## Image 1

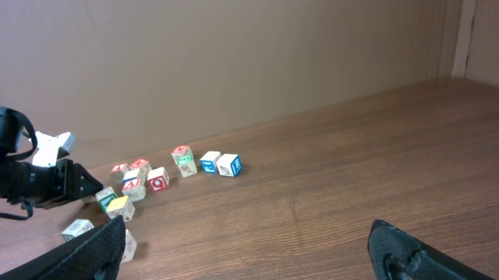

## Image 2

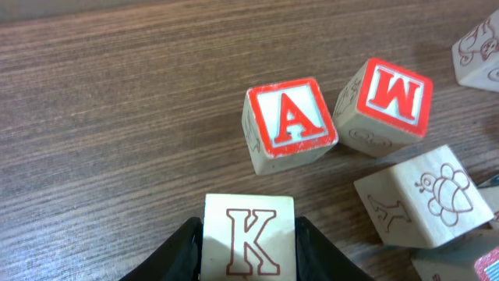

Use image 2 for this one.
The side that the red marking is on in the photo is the right.
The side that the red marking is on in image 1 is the left.
